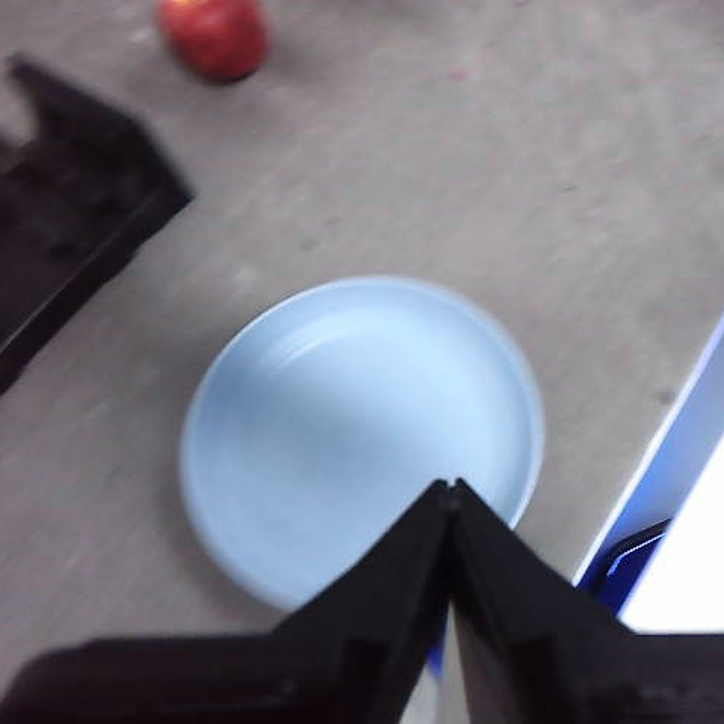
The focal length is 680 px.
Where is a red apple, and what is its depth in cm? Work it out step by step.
Location: (217, 36)
Opposite edges: (169, 40), (266, 40)
Span in the image = 266 - 169 = 97 px
Real span ≈ 6.9 cm
Distance = focal length × real span / span in the image = 680 × 6.9 / 97 = 48.4 cm
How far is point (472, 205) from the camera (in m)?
0.47
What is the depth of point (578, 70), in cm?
51.7
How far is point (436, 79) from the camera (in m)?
0.52
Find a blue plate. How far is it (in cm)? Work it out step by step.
Location: (371, 388)
Opposite edges: (183, 494), (525, 363)
Span in the image = √((525 - 183)² + (494 - 363)²) = 366 px
Real span ≈ 20.2 cm
Distance = focal length × real span / span in the image = 680 × 20.2 / 366 = 37.5 cm
